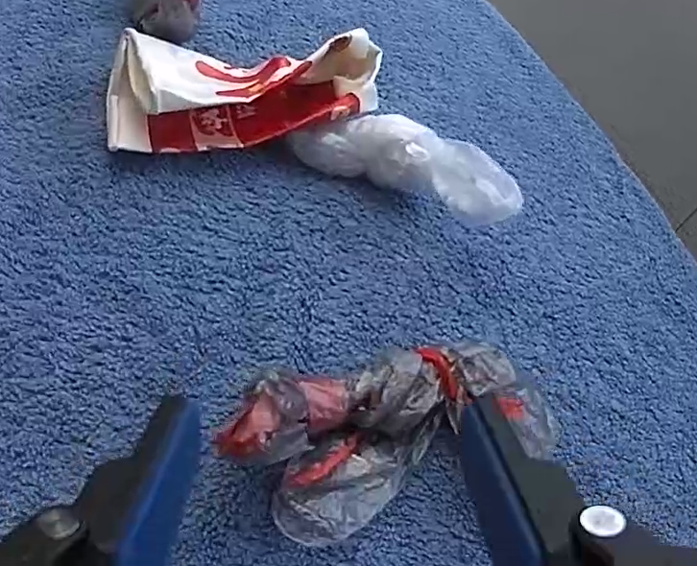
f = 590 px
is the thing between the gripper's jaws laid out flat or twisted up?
it's twisted and scrunched up.
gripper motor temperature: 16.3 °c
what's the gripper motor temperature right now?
it's reading 16.3 °c.
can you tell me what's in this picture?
a gripper is reaching over a fuzzy blue surface toward a crumpled grey and red plastic bag, with a red and white paper packet and a clear plastic bag lying further back.
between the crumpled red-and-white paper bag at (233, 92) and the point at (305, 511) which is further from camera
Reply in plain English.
The crumpled red-and-white paper bag at (233, 92) is the farther one.
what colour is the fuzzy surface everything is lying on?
it's blue.
